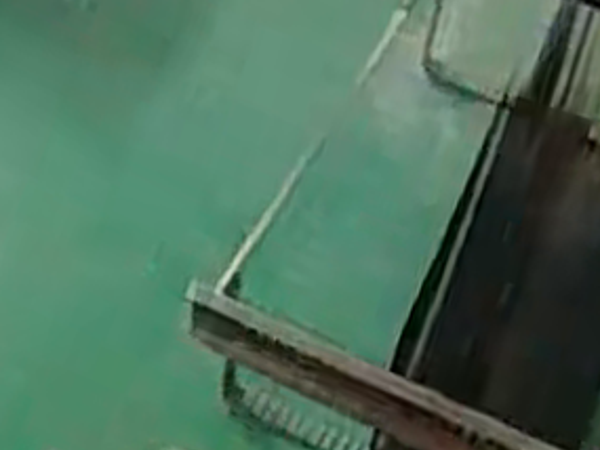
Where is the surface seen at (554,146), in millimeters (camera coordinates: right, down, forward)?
(316, -98, 1904)

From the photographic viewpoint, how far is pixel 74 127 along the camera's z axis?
201.0 cm

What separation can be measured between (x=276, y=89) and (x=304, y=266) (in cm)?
25.7

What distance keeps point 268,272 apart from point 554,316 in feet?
1.15

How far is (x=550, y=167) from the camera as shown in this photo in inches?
74.71

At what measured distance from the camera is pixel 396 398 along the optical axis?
57.27 inches

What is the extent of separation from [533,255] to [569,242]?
1.80 inches

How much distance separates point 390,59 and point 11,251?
54.2 centimetres

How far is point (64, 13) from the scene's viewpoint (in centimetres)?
209.4

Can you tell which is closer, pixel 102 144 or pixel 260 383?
pixel 260 383

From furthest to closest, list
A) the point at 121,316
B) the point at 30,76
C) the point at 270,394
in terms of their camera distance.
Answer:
the point at 30,76, the point at 121,316, the point at 270,394

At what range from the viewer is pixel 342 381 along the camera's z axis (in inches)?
57.77

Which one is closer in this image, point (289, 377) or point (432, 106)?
point (289, 377)

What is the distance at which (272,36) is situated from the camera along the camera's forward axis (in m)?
2.02

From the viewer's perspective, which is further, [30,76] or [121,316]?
[30,76]

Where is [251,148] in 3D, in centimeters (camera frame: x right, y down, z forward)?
(-6.2, -9.9, 195.8)

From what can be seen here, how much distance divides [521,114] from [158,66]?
1.581ft

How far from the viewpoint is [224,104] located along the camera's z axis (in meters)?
2.00

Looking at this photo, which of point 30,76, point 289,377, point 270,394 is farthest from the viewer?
point 30,76

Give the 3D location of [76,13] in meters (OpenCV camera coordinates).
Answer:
(-0.307, -0.291, 2.089)

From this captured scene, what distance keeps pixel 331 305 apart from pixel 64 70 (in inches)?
20.08

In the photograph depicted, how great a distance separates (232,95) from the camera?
1998 mm

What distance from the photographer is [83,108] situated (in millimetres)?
2020
